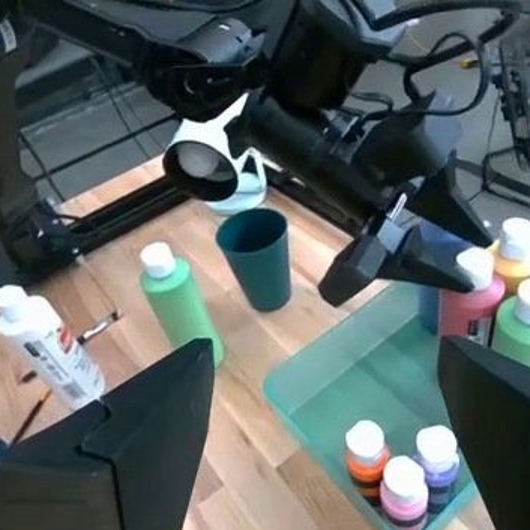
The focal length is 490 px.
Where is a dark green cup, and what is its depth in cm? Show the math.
Position in the image: (251, 234)
Endpoints: (241, 211), (287, 299)
Apparent size = sqrt((287 - 241)**2 + (299 - 211)**2) = 99 px
True size ~ 11.8 cm
Depth = focal length * true size / apparent size = 490 * 11.8 / 99 = 58.4 cm
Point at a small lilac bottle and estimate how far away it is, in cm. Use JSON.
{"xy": [437, 457], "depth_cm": 33.2}
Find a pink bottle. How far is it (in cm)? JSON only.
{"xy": [467, 310], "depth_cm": 38.5}
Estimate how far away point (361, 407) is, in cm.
47.9
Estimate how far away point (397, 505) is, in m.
0.329
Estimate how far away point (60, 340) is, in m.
0.478
